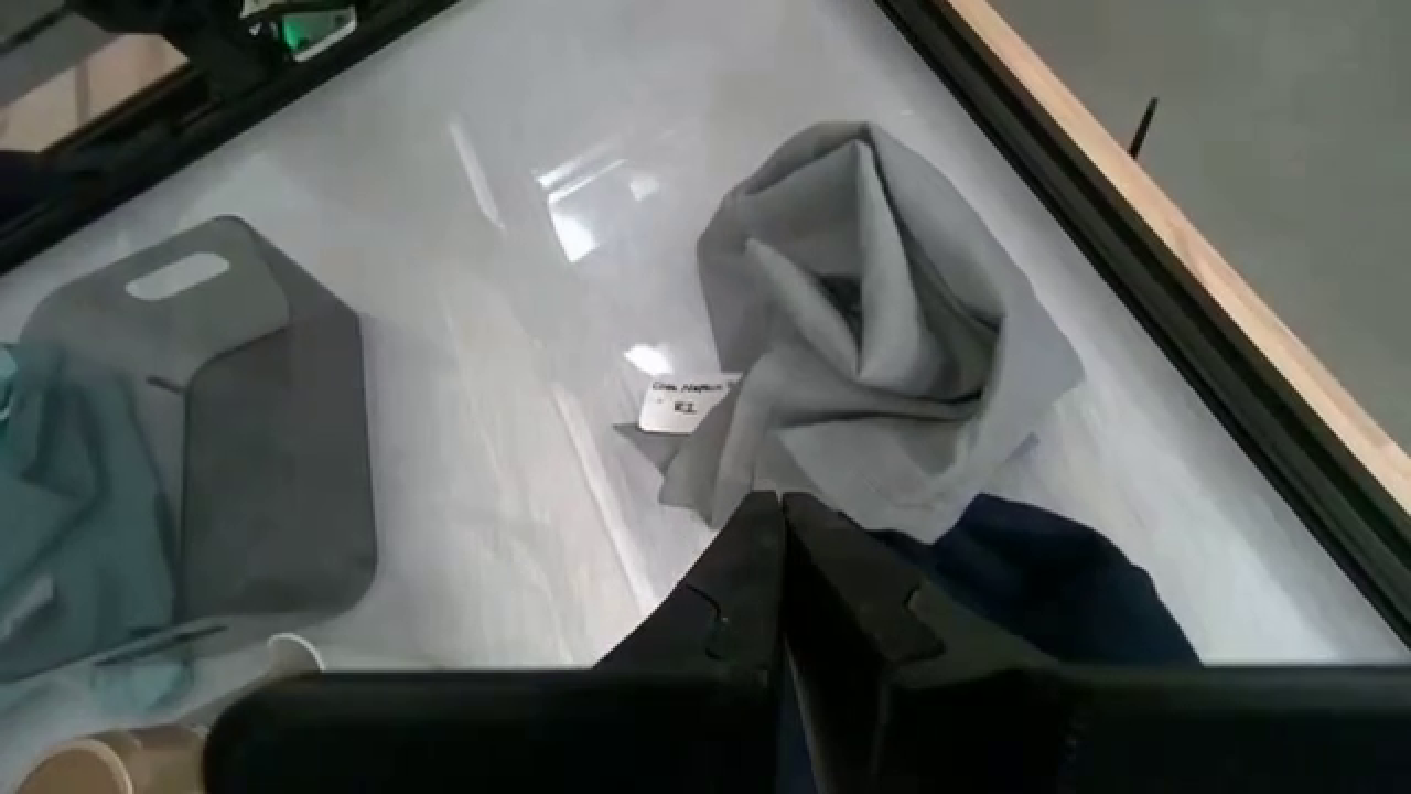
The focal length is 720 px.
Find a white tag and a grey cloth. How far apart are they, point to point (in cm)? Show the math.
White tag: at (684, 395), depth ≈ 32.9 cm
Grey cloth: at (894, 342), depth ≈ 24.5 cm
Offset in the image plane ≈ 7.7 cm
Depth offset = 32.9 - 24.5 = 8.4 cm
Total distance = √(offset in the image plane² + depth offset²) = √(7.7² + 8.4²) = 11.4 cm
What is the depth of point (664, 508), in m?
0.33
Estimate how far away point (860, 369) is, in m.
0.24
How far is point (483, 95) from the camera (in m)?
0.45
